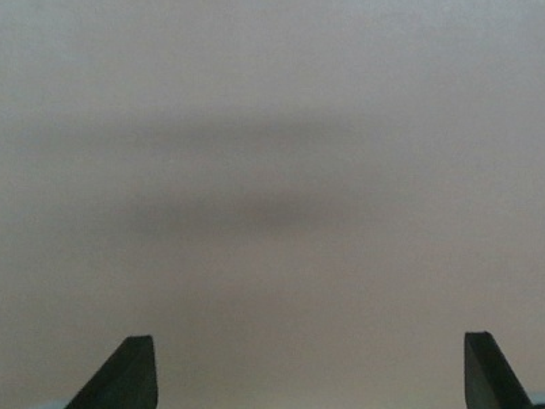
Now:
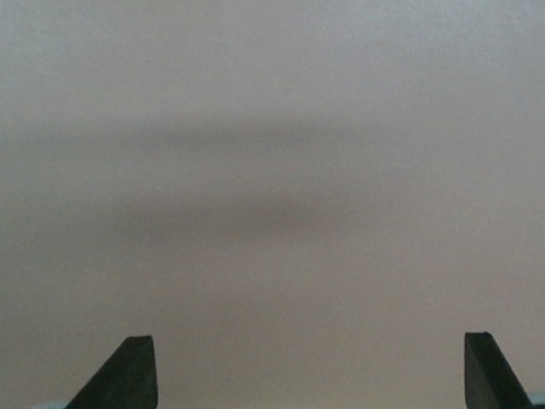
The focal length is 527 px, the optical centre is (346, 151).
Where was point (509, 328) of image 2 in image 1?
[513, 323]
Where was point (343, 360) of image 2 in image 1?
[348, 351]
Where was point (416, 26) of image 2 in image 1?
[434, 10]
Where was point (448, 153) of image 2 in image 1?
[461, 142]
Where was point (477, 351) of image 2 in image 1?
on the gripper
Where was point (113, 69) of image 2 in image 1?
[123, 46]
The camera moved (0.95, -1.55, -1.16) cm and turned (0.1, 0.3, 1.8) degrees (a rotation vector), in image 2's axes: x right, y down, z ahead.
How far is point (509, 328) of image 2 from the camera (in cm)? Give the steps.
Same point in image 1: (513, 323)
Lens distortion: small
Without the rotation = (513, 323) rotated by (-0.1, -0.3, -1.8) degrees = (515, 318)
Disparity in y = 318 - 328 = -10 px
Pixels from centre = 318 - 151 = 167 px
Depth = (focal length * move down - pixels from centre * move ahead) / disparity = (527 * (-1.55) - 167 * (-1.16)) / (-10) = (-816.85 - (-193.72)) / (-10) = -623.13 / (-10) = 62.3 cm
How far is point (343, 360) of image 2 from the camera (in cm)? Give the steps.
Same point in image 1: (348, 351)
Lens distortion: small
Without the rotation = (348, 351) rotated by (-0.1, -0.3, -1.8) degrees = (352, 352)
Disparity in x = 352 - 343 = 9 px, too small to triangulate
Estimated depth ≈ 64.0 cm
